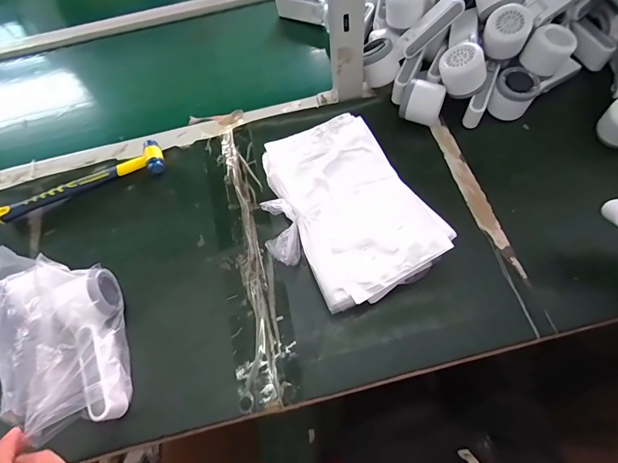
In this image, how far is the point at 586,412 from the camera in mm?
706

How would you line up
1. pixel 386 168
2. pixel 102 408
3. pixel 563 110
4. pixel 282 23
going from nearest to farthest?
pixel 102 408
pixel 386 168
pixel 563 110
pixel 282 23

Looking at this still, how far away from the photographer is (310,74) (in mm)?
630

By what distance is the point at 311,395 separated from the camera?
0.408 metres

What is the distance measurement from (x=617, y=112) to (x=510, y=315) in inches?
12.50

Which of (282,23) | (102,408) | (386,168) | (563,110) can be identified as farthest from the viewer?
(282,23)

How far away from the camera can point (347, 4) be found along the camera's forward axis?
1.452 feet

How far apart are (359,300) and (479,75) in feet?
1.161

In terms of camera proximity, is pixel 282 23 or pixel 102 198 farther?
pixel 282 23

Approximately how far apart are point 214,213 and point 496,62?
47.1cm

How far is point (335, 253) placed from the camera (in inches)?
16.44

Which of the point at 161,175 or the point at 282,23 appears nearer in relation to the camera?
the point at 161,175

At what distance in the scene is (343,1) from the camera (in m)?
0.438

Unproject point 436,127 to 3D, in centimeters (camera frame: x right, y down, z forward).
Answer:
(19.4, -15.9, 54.7)

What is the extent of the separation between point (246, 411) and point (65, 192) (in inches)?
16.26

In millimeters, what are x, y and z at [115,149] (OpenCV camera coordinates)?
(-309, -131, 585)

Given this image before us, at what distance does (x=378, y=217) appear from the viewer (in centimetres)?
43.7

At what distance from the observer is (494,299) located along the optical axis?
0.441 m

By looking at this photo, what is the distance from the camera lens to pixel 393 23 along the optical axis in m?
0.565

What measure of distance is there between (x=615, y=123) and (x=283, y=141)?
442mm

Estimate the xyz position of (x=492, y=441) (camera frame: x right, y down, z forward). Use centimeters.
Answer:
(25.7, 29.3, 51.0)

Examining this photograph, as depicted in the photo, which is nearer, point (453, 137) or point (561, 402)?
point (453, 137)

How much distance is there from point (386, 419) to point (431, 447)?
0.071 metres
